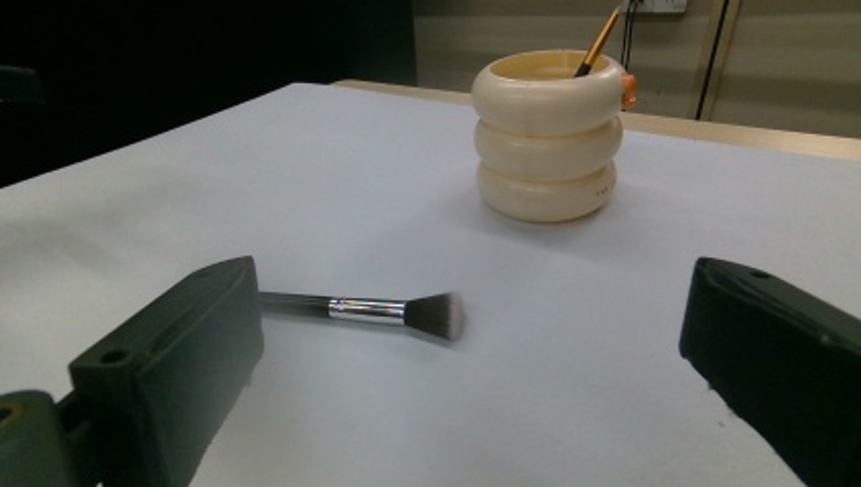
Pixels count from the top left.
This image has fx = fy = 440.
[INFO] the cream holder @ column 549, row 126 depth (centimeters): 26.8
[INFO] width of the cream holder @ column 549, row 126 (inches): 3.8
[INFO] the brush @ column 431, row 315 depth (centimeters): 23.3
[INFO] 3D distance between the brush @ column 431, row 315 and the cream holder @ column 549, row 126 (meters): 0.135
